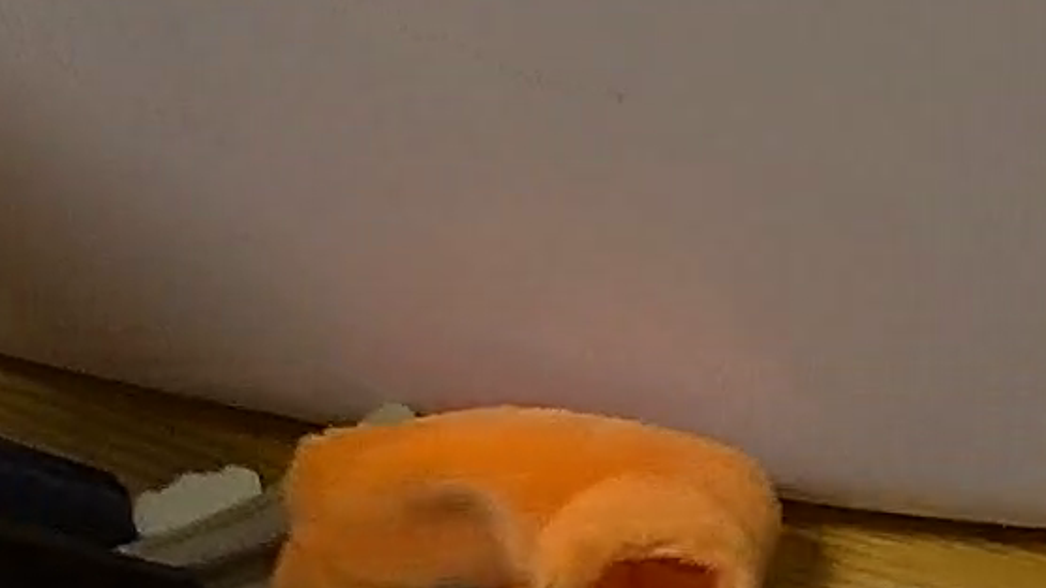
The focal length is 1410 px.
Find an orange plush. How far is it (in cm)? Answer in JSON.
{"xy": [613, 540], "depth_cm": 13.8}
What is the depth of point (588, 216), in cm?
15.0
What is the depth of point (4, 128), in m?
0.159
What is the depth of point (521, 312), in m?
0.163
